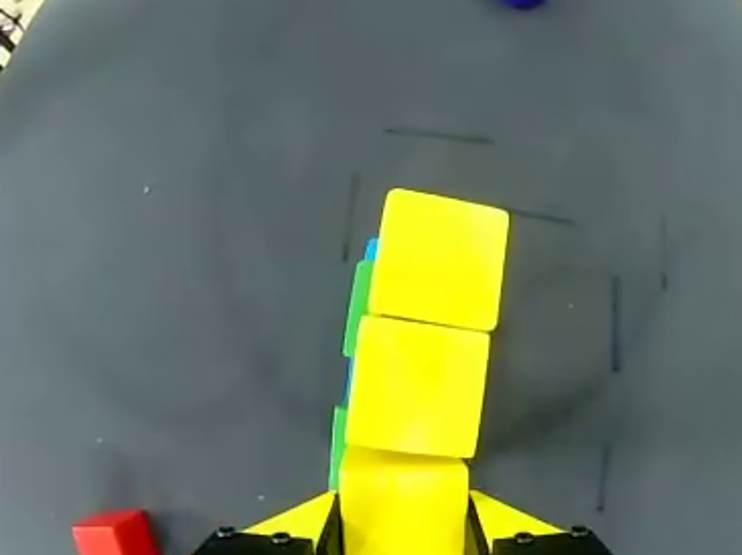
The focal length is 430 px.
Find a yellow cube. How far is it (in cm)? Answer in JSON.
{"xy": [438, 266], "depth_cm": 9.7}
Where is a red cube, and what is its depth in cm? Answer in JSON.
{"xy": [114, 539], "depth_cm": 13.8}
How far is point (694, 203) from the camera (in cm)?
20.0
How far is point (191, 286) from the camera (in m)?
0.177
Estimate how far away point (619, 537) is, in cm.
18.5
